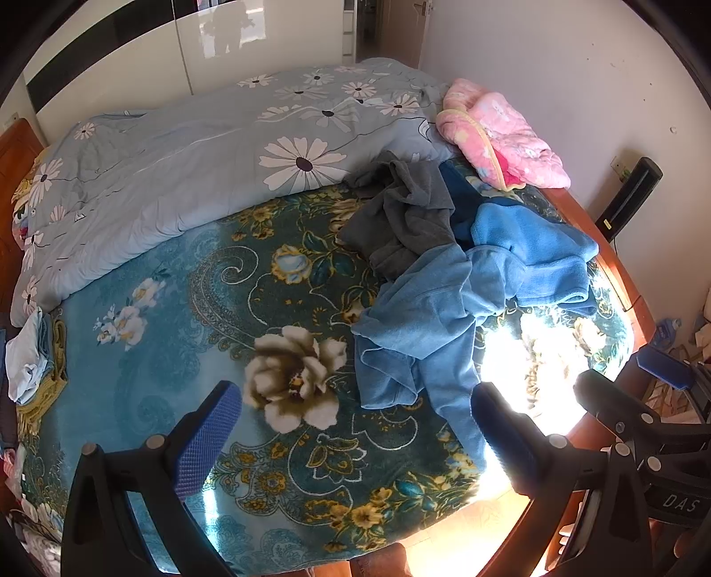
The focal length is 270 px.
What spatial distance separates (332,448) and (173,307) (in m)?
0.39

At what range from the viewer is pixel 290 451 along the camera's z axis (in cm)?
33.8

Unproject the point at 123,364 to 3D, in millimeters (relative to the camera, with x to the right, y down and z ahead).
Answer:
(-451, 121, 379)

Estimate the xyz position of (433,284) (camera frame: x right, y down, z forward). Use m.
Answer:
(0.107, -0.025, 0.354)

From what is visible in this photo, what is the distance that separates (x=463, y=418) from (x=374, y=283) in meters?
0.27

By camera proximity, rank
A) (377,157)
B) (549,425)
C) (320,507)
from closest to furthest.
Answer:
(320,507) → (549,425) → (377,157)

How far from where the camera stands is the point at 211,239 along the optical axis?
51.7 centimetres

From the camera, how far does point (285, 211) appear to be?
0.55m

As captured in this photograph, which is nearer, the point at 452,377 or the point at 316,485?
the point at 316,485

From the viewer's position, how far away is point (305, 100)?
78.6 cm

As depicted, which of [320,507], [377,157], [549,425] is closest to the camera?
[320,507]

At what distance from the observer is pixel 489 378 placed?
38.8 centimetres

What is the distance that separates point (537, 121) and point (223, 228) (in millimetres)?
1377

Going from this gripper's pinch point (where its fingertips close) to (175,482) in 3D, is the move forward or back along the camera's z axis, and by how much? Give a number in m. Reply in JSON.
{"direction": "back", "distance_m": 0.075}

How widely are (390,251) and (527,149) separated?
1.980ft

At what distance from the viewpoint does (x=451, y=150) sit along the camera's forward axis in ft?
2.05

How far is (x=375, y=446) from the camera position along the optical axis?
13.56 inches

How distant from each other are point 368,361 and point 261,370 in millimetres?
164

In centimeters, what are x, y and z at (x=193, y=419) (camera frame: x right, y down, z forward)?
(-6.1, 4.4, 8.4)

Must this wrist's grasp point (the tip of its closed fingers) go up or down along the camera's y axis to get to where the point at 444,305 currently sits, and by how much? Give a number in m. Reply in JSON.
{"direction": "up", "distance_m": 0.032}

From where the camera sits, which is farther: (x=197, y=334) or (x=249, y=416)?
(x=197, y=334)

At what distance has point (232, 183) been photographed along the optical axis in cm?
52.1

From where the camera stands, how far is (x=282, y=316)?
17.23 inches

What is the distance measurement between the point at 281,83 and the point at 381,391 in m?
1.33

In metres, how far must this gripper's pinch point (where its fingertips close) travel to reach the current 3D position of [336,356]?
0.28

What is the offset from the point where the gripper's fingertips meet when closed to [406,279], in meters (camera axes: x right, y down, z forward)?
(0.074, -0.067, 0.239)

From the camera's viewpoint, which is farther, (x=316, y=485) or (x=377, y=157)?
(x=377, y=157)
